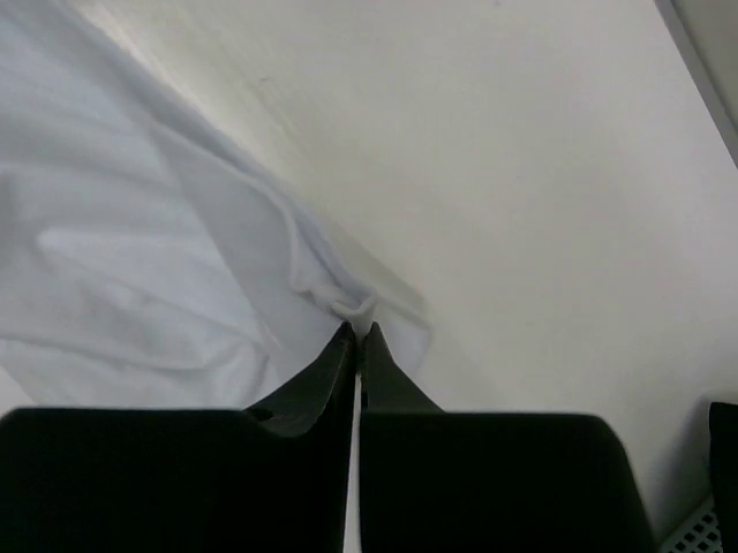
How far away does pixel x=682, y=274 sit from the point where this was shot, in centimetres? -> 35.0 centimetres
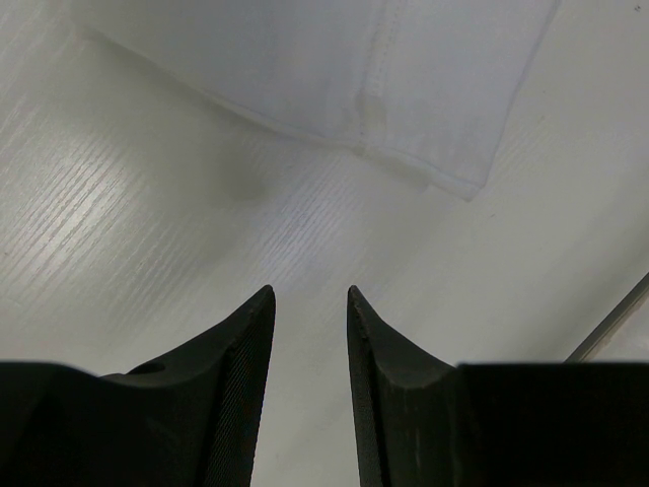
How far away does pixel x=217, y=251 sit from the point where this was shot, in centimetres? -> 18.8 centimetres
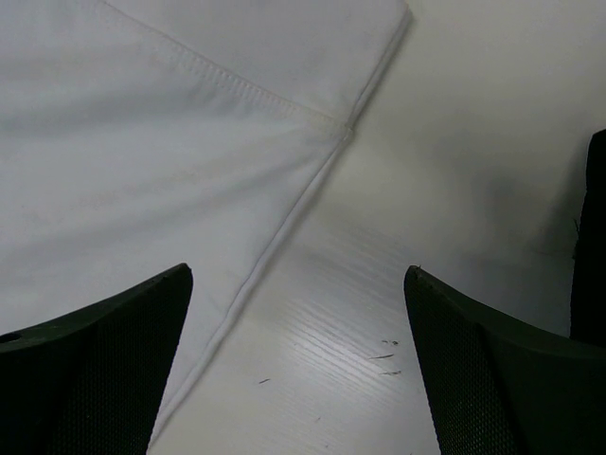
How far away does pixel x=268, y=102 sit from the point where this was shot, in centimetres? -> 19.7 centimetres
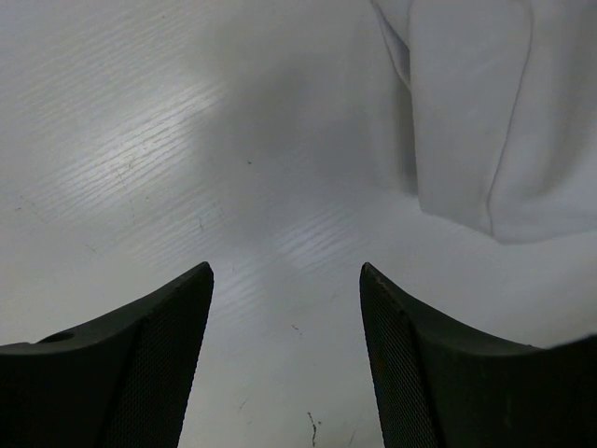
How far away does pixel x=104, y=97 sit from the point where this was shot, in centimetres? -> 19.8 centimetres
